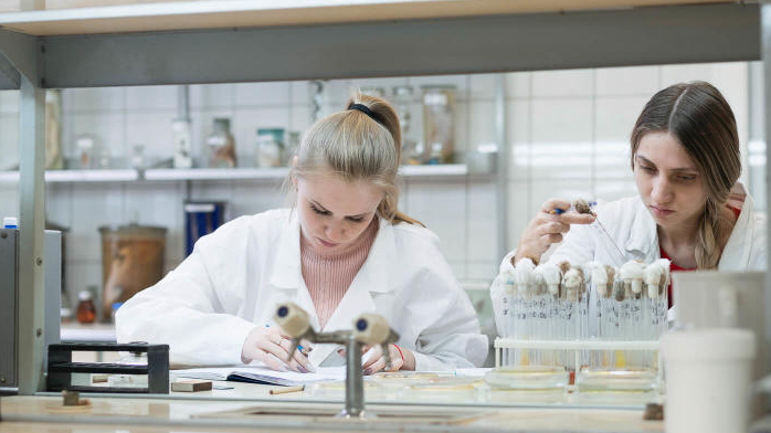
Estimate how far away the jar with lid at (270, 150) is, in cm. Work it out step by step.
Edge pixels: (270, 127), (270, 168)
Actual size ≈ 16.4 cm
Apparent size = 168 - 127 = 41 px
Focal length ≈ 1030 px
Depth = focal length * actual size / apparent size = 1030 * 16.4 / 41 = 412.0 cm
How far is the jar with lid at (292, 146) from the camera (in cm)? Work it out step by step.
Edge pixels: (293, 131), (288, 165)
Actual size ≈ 14.3 cm
Apparent size = sqrt((293 - 288)^2 + (165 - 131)^2) = 34 px
Depth = focal length * actual size / apparent size = 1030 * 14.3 / 34 = 433.2 cm
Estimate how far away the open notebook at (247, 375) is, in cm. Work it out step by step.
Edge pixels: (172, 375), (344, 376)
Actual size ≈ 34.8 cm
Apparent size = sqrt((344 - 172)^2 + (376 - 375)^2) = 172 px
Depth = focal length * actual size / apparent size = 1030 * 34.8 / 172 = 208.4 cm
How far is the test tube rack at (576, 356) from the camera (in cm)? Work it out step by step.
Edge pixels: (494, 354), (659, 356)
Actual size ≈ 28.3 cm
Apparent size = sqrt((659 - 494)^2 + (356 - 354)^2) = 165 px
Depth = focal length * actual size / apparent size = 1030 * 28.3 / 165 = 176.7 cm
